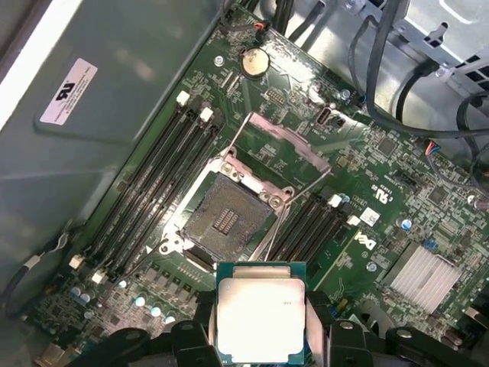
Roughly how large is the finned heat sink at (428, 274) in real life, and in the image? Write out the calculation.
Physical size ≈ 4.3 cm
Endpoints: (409, 301), (440, 258)
Size in the image = √((440 - 409)² + (301 - 258)²) = 53 px
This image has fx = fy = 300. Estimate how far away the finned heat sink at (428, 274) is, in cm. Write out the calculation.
Depth = focal length × physical size / size in the image = 300 × 4.3 / 53 = 24.3 cm
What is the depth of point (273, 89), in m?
0.24
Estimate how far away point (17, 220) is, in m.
0.15
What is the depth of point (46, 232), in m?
0.20
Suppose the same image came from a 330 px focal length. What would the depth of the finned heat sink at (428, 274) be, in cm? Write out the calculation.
Depth = focal length × physical size / size in the image = 330 × 4.3 / 53 = 26.8 cm
